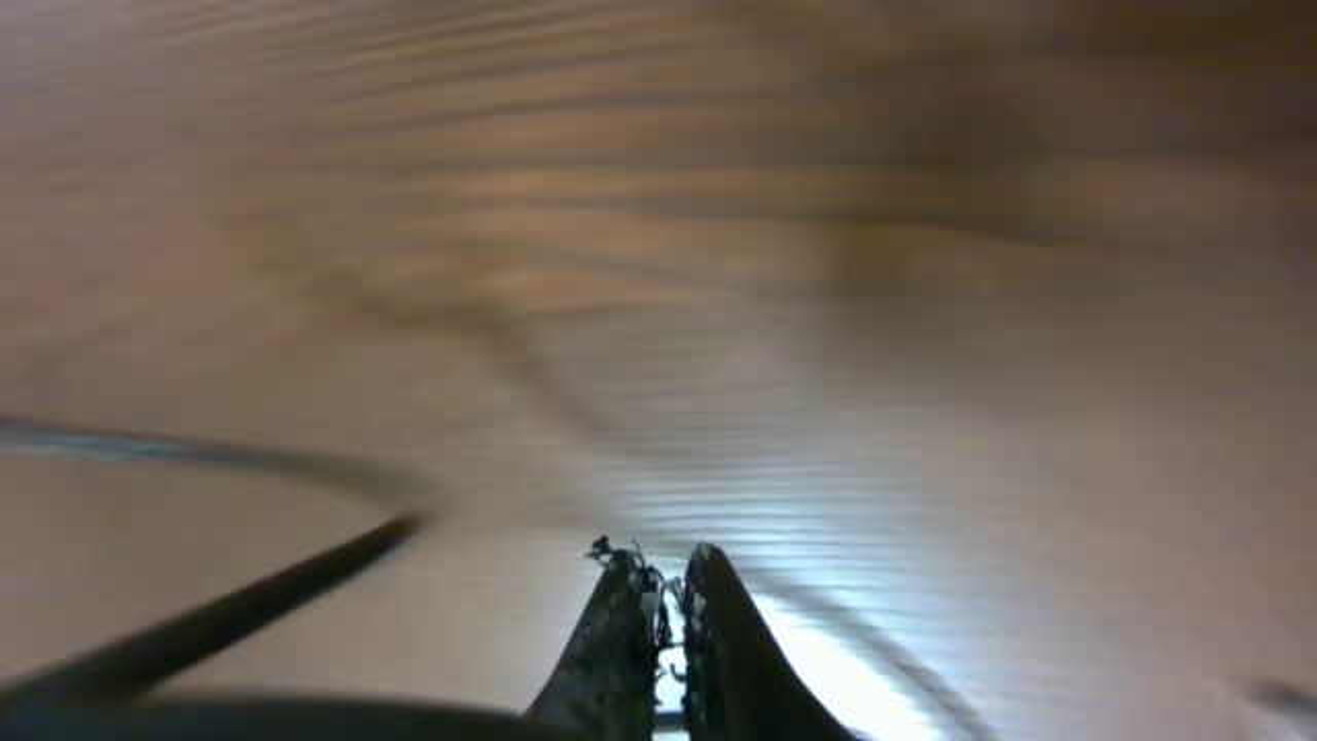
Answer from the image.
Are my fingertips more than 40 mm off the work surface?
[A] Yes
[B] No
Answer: [A] Yes
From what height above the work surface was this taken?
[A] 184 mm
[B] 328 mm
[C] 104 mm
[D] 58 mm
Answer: [A] 184 mm
